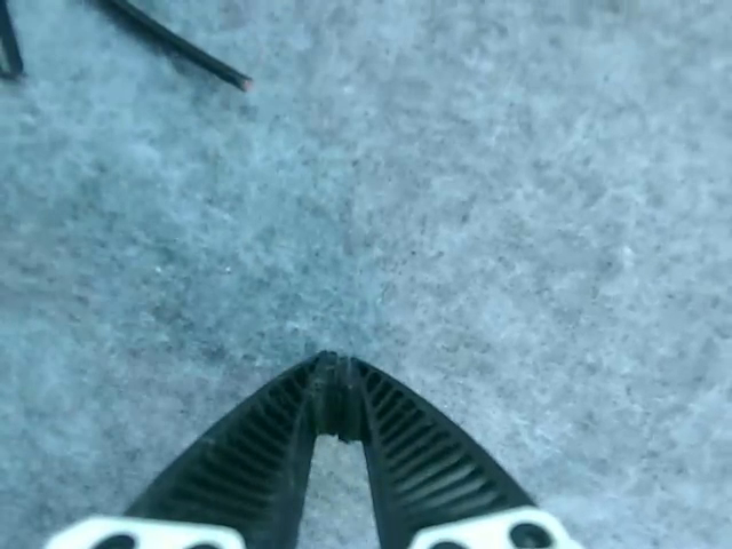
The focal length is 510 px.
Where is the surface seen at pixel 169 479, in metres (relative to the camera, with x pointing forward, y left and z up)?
(0.084, 0.034, -0.033)

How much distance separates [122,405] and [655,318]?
0.14m

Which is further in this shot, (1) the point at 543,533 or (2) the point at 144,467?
(2) the point at 144,467

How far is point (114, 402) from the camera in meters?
0.13

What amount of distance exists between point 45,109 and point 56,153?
1.0 centimetres

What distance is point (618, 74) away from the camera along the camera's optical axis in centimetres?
12.6

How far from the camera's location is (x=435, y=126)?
12.4 centimetres

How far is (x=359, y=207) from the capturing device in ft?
0.41

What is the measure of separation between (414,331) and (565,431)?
0.160 ft

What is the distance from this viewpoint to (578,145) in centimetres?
12.6

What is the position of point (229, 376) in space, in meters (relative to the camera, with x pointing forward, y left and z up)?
(0.128, 0.037, -0.025)

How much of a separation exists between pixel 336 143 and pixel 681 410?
0.11 m

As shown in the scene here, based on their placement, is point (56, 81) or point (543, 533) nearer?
point (543, 533)

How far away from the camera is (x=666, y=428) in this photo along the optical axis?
5.43 inches

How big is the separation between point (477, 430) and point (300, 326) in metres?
0.05

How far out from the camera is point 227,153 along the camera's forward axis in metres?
0.12

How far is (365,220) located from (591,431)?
8.2 centimetres

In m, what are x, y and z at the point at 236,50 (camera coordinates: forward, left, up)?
(0.121, 0.033, 0.052)

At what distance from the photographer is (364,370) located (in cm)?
11.6

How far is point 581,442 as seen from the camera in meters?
0.14
